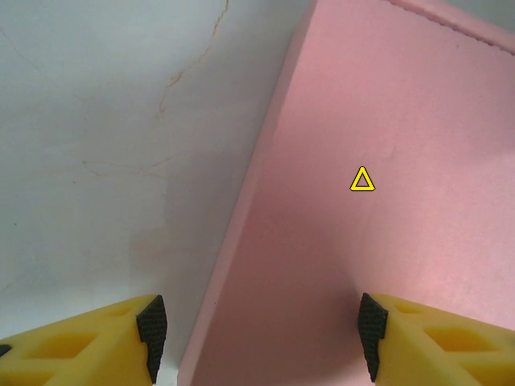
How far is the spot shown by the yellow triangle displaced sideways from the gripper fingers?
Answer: Right 3 centimeters
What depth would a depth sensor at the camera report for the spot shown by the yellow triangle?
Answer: 9 centimeters
